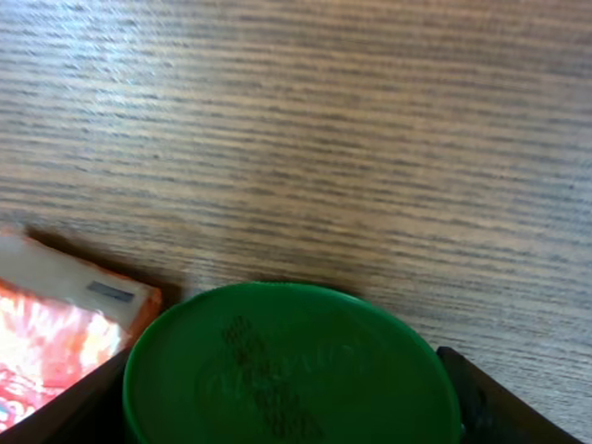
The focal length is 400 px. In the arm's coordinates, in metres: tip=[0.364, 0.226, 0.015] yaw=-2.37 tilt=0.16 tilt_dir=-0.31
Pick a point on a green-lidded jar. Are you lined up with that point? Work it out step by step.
Green-lidded jar: pixel (274, 363)
Where the gripper would land: (295, 313)
Error right in the picture ≈ -0.001 m
Error up in the picture ≈ 0.013 m (measured in the arm's xy plane; from this camera angle, the point appears below the landing spot)
Picture right, in the arm's axes = (cos(yaw), sin(yaw)) = (cos(-2.37), sin(-2.37)) = (-0.717, -0.697)
Picture up, in the arm's axes = (-sin(yaw), cos(yaw)) = (0.697, -0.717)
Move = error right × picture right + error up × picture up = -0.001 × (-0.717, -0.697) + 0.013 × (0.697, -0.717) = (0.010, -0.009) m
New position = tip + move = (0.364, 0.226) + (0.010, -0.009) = (0.374, 0.217) m
Length of the move = √(0.010² + (-0.009)²) = 0.013 m
Lined up (within 0.02 m)? 0.013 < 0.02, so yes
